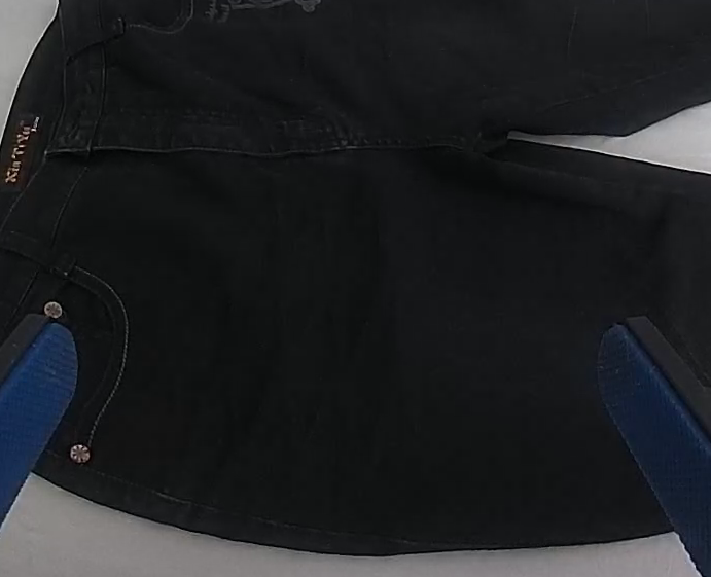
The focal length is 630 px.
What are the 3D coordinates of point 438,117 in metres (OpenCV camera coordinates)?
(0.054, -0.108, 0.392)

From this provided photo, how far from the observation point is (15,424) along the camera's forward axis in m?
0.088

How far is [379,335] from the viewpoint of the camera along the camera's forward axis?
1.082ft

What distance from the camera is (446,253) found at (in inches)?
13.82

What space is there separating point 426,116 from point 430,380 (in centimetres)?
17.2

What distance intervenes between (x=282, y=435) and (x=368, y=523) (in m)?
0.060

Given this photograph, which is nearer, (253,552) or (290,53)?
(253,552)

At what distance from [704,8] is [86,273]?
1.723ft

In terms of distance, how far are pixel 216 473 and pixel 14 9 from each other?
441 millimetres

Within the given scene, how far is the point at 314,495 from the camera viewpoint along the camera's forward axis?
0.966 feet

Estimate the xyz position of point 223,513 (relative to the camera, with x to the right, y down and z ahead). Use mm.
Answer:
(-61, 111, 290)

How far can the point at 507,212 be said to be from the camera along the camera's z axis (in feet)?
1.191

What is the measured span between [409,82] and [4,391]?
36.8 centimetres

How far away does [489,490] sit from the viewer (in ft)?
0.972

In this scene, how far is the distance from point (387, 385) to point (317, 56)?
0.776 feet

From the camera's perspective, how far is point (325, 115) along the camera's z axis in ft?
1.288

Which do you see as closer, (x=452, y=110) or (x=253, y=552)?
(x=253, y=552)

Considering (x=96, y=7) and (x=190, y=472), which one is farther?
(x=96, y=7)

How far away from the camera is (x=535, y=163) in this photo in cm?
38.0

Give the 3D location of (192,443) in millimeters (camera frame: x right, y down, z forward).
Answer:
(-79, 79, 302)

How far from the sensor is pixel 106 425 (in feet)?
0.993
